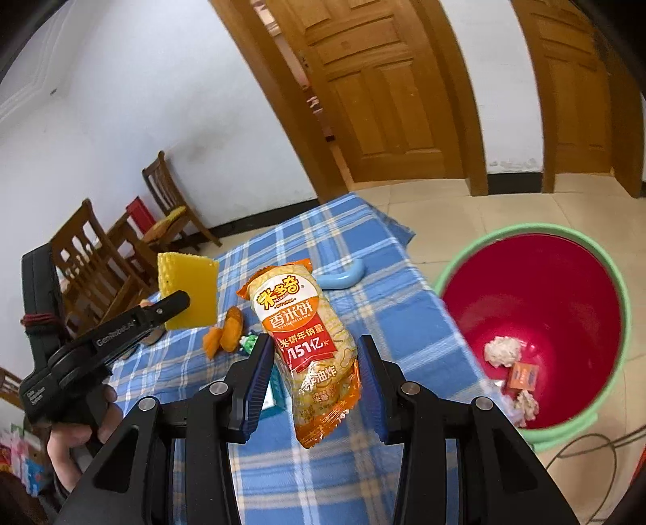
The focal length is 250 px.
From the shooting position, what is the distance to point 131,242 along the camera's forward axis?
3.651ft

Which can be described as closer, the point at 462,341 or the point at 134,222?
the point at 462,341

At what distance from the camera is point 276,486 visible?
0.469ft

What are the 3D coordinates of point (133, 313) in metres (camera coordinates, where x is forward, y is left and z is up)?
(0.134, 0.124, -0.025)

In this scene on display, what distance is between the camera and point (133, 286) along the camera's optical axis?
0.97m

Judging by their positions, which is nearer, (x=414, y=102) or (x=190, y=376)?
(x=190, y=376)

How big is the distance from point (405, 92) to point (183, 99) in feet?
4.36

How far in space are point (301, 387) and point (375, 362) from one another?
37 mm

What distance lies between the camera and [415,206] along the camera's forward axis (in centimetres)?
125.6

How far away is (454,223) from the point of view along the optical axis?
3.441ft

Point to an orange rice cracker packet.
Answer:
[306,335]

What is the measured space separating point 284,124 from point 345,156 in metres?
0.56

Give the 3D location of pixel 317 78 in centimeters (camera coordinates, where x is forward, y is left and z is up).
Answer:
(116.9, -0.1, 120.6)

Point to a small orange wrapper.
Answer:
(525, 375)

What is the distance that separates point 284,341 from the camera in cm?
11.8

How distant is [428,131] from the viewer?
1.14 metres

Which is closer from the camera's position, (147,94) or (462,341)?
(462,341)

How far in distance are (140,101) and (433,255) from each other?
212.9cm

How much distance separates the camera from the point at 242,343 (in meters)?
0.25
